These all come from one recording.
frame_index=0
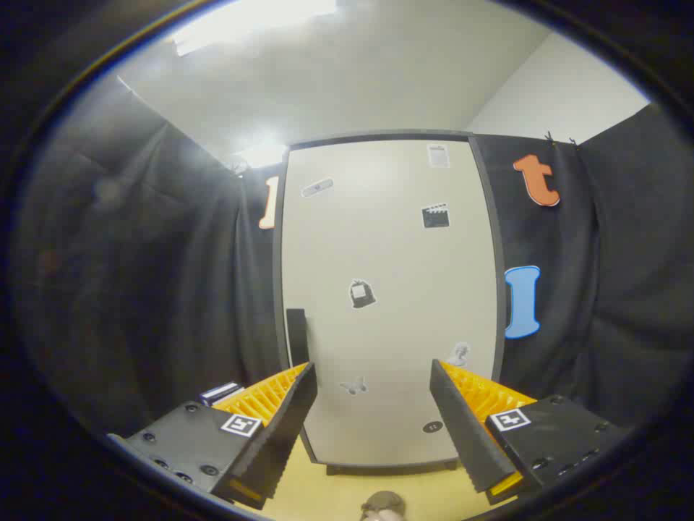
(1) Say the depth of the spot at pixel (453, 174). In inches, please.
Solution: Around 13.9 inches
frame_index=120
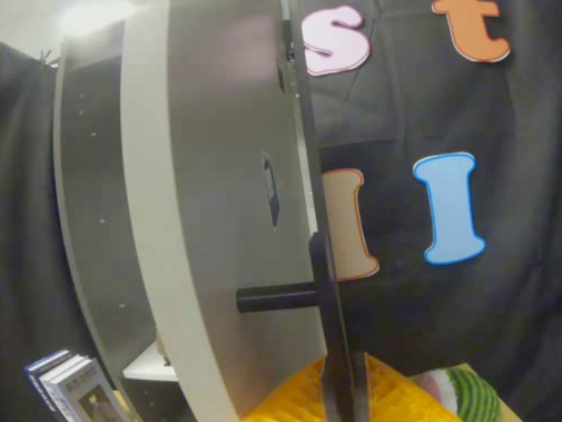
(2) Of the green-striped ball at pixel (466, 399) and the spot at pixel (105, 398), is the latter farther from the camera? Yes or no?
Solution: Yes
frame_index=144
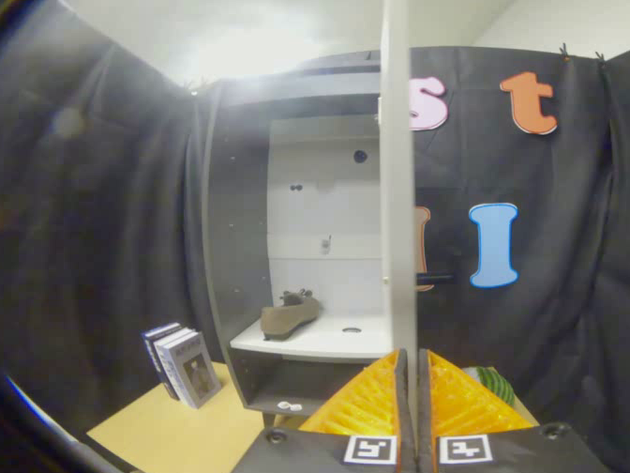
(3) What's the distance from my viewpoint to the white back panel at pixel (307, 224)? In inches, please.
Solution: Around 33.5 inches
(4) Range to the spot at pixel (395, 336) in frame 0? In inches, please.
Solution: Around 13.1 inches
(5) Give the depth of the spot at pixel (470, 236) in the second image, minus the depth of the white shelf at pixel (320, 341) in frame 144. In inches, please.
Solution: 9.2 inches
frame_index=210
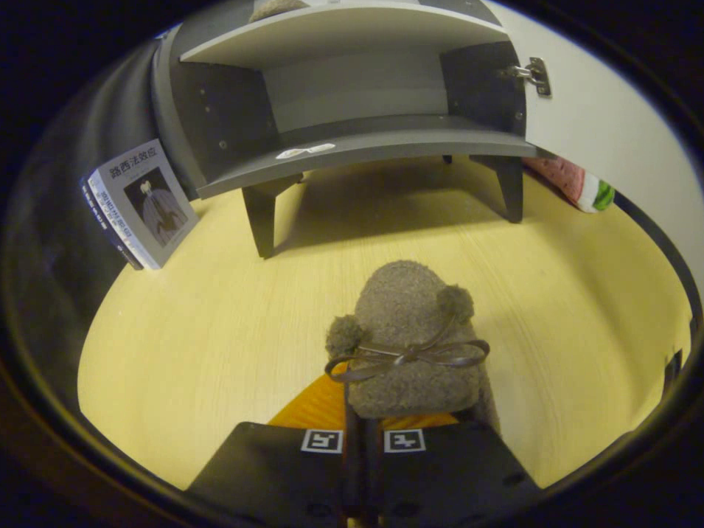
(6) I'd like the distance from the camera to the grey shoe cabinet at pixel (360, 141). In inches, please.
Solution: Around 8.2 inches
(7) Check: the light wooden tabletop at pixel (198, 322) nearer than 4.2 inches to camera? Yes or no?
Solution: No
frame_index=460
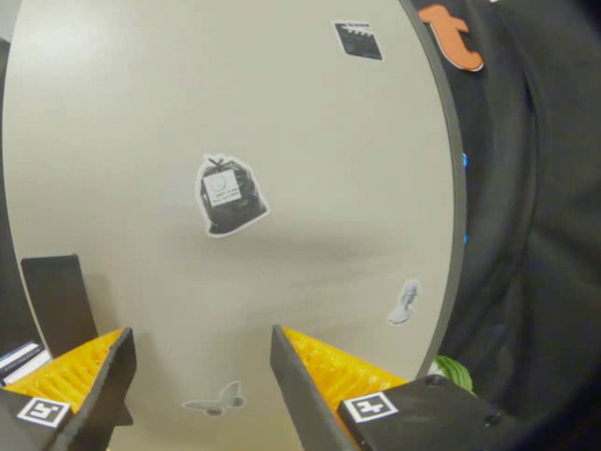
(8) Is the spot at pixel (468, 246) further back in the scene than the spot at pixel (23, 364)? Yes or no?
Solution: Yes
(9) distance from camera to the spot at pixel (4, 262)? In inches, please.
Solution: Around 20.4 inches
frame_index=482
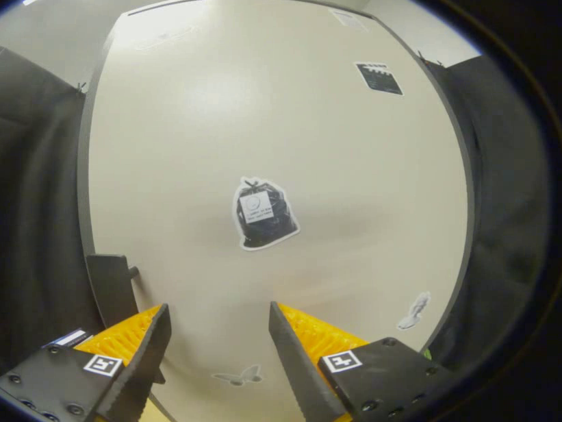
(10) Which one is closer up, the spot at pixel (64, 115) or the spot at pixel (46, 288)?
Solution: The spot at pixel (46, 288)
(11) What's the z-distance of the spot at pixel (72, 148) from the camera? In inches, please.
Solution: Around 21.5 inches
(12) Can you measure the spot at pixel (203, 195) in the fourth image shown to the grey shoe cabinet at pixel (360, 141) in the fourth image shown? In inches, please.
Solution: Around 6.6 inches
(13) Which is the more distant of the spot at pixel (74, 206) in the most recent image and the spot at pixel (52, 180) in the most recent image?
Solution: The spot at pixel (74, 206) in the most recent image
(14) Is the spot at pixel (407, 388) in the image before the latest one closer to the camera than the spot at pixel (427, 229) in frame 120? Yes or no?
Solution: Yes
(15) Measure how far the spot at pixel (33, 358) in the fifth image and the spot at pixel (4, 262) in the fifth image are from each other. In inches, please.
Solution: Around 14.1 inches
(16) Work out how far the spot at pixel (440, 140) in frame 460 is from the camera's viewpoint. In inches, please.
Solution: Around 10.1 inches
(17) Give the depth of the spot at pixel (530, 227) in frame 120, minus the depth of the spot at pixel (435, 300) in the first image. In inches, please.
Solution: 18.3 inches
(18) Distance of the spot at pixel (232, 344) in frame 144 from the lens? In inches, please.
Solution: Around 24.2 inches
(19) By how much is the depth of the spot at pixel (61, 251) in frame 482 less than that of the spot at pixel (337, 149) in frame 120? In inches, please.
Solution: 16.8 inches
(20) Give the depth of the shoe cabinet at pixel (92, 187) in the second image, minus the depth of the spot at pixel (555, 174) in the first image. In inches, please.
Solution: -4.2 inches
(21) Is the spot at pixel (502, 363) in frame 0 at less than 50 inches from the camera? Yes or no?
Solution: Yes
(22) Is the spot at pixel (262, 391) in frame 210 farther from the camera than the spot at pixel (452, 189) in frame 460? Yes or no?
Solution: No
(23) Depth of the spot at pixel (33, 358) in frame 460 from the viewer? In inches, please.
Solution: Around 14.7 inches
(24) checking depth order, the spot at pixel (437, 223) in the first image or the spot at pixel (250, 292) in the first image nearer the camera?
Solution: The spot at pixel (437, 223) in the first image
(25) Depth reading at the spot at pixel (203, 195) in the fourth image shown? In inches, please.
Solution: Around 7.9 inches
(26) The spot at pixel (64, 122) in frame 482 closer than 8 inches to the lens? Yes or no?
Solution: No
